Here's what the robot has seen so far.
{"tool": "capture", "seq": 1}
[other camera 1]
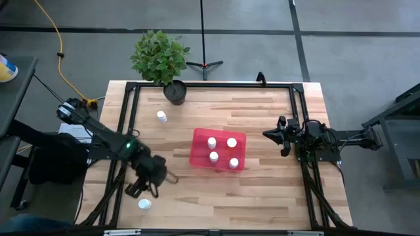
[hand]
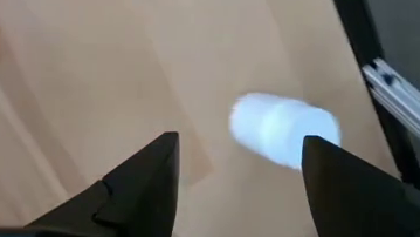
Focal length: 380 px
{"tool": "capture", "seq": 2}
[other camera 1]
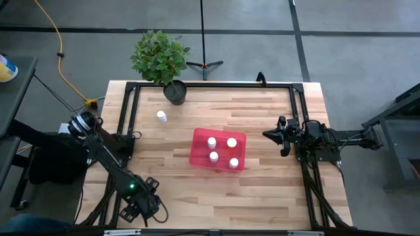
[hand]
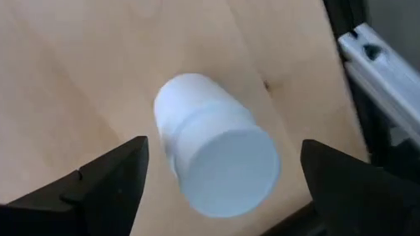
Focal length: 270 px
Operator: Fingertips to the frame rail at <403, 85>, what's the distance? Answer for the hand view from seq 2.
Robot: 0.14 m.
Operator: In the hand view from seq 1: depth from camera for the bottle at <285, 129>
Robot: 0.21 m.
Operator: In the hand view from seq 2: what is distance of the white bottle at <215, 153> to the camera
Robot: 0.10 m.
